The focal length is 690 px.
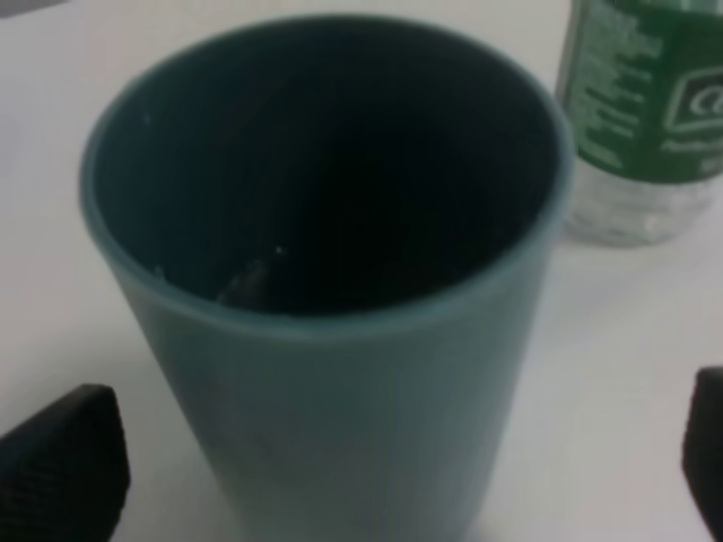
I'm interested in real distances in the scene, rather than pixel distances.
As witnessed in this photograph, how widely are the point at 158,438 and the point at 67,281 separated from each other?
2.93 inches

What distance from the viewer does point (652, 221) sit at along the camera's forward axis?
21.8 centimetres

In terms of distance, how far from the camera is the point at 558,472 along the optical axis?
18.0 cm

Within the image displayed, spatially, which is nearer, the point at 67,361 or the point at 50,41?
the point at 67,361

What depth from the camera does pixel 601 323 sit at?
0.21 meters

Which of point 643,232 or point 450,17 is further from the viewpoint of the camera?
point 450,17

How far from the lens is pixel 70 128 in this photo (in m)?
0.29

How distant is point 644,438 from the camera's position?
186mm

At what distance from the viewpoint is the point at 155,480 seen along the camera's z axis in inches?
6.98

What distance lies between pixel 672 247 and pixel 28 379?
20.7cm

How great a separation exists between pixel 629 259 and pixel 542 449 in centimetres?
8.1

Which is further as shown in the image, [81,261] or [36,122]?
[36,122]

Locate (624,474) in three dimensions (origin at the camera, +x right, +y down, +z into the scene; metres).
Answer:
(0.068, 0.054, 0.179)

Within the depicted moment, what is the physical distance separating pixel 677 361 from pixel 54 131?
25.0 centimetres

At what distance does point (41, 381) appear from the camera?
0.20 meters

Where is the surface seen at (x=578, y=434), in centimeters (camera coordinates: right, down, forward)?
(5.9, 4.5, 18.7)

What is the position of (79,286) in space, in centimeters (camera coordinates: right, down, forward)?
(-9.3, 0.6, 22.8)

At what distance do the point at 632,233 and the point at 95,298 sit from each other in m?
0.17

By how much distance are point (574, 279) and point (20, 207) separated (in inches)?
7.86

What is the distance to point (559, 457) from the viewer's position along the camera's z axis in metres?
0.18

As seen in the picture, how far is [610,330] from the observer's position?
0.692ft
